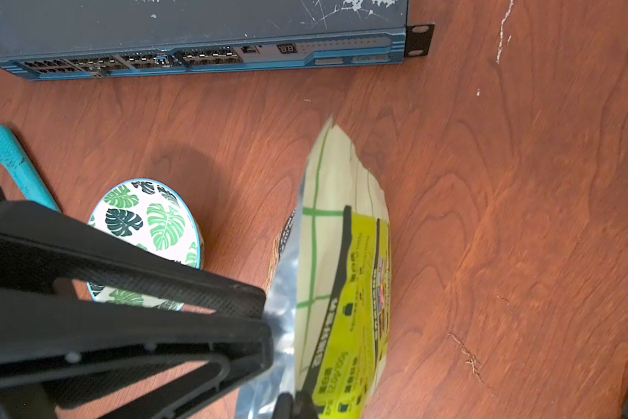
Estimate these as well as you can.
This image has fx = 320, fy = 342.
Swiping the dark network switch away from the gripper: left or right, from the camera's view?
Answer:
left
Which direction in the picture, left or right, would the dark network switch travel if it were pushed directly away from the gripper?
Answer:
left
